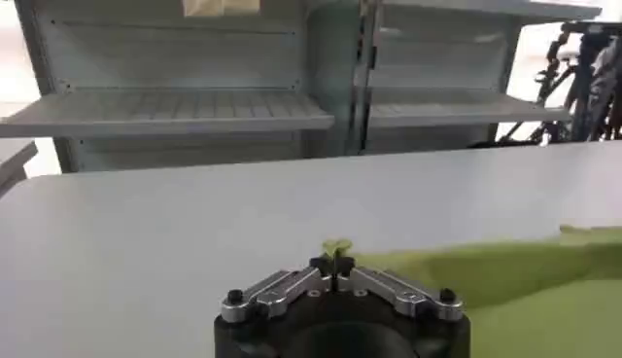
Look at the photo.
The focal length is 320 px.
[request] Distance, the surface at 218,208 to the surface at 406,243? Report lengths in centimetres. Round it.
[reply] 22 centimetres
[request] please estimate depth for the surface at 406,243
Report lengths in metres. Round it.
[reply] 0.35 metres
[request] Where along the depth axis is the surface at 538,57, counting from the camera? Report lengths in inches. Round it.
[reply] 61 inches
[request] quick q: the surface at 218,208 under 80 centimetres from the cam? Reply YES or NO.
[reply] YES
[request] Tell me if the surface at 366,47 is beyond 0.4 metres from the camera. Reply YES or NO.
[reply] YES
